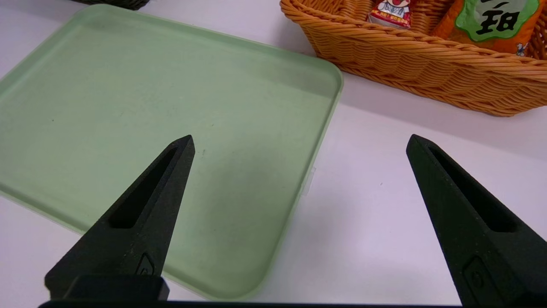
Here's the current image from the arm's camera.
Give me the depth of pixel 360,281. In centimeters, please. 22.3 cm
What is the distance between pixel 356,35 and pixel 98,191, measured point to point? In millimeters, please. 281 mm
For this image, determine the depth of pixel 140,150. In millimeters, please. 288 mm
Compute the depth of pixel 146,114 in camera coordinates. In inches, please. 12.2 in
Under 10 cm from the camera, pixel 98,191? no
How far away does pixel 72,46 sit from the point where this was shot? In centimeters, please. 36.9 cm
